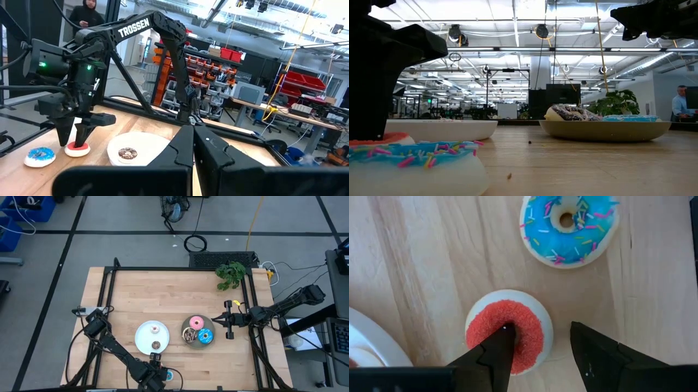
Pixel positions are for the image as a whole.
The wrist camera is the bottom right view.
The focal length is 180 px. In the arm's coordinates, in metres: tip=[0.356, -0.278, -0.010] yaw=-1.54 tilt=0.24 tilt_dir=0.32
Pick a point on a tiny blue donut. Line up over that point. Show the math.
Tiny blue donut: pixel (567, 225)
Spot straight below the gripper: (541, 326)
Offset right in the picture: about 0.014 m
Offset up in the picture: about 0.059 m
Picture right, in the arm's axes = (cos(yaw), sin(yaw)) = (cos(-1.54), sin(-1.54)) = (0.031, -1.000)
Picture up, in the arm's axes = (-sin(yaw), cos(yaw)) = (1.000, 0.031)
Move = offset right * picture right + offset up * picture up = 0.014 * (0.031, -1.000) + 0.059 * (1.000, 0.031) = (0.059, -0.012) m
New position = tip + move = (0.356, -0.278) + (0.059, -0.012) = (0.415, -0.290) m
Length of the move = sqrt(0.059^2 + (-0.012)^2) = 0.060 m
Lined up before the move (within 0.02 m)? 0.060 >= 0.02, so no
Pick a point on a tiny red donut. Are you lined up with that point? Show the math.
Tiny red donut: pixel (526, 326)
Spot straight below the gripper: (541, 326)
Offset right in the picture: about -0.008 m
Offset up in the picture: about 0.003 m
Picture right, in the arm's axes = (cos(yaw), sin(yaw)) = (cos(-1.54), sin(-1.54)) = (0.031, -1.000)
Picture up, in the arm's axes = (-sin(yaw), cos(yaw)) = (1.000, 0.031)
Move = offset right * picture right + offset up * picture up = -0.008 * (0.031, -1.000) + 0.003 * (1.000, 0.031) = (0.003, 0.008) m
New position = tip + move = (0.356, -0.278) + (0.003, 0.008) = (0.359, -0.270) m
Length of the move = sqrt(0.003^2 + 0.008^2) = 0.009 m
Lined up (within 0.02 m)? 0.009 < 0.02, so yes
